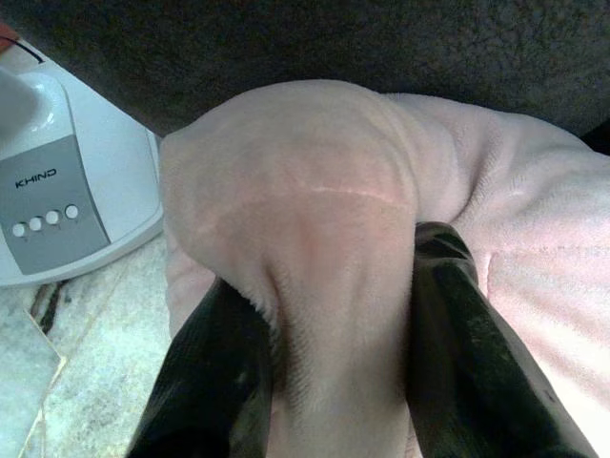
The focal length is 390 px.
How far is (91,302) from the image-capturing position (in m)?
0.407

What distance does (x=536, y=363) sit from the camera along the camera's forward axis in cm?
5.8

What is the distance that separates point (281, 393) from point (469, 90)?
0.102 meters

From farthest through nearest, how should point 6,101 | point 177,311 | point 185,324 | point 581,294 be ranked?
1. point 6,101
2. point 177,311
3. point 581,294
4. point 185,324

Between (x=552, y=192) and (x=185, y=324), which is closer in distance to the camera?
(x=185, y=324)

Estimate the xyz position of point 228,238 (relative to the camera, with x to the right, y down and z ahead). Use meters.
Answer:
(-0.013, 0.002, 0.060)

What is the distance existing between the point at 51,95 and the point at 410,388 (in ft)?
1.637

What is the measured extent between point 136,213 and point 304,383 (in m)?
0.372

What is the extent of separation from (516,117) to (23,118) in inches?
18.70

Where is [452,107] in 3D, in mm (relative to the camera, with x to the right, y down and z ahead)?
(42, -34, 113)

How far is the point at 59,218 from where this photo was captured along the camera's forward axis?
38.5 centimetres

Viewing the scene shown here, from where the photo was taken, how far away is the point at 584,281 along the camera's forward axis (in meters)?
0.094

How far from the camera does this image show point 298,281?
0.194 ft

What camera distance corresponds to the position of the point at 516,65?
0.109 m

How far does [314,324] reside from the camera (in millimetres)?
61

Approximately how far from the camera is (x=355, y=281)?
6.0 centimetres

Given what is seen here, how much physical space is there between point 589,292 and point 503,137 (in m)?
0.047

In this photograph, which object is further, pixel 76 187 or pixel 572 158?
pixel 76 187

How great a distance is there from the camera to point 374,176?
6.3 centimetres

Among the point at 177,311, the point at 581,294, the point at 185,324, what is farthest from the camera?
the point at 177,311

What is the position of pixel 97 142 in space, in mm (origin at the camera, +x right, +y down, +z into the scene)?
(-221, -85, 401)

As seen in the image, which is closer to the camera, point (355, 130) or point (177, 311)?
point (355, 130)
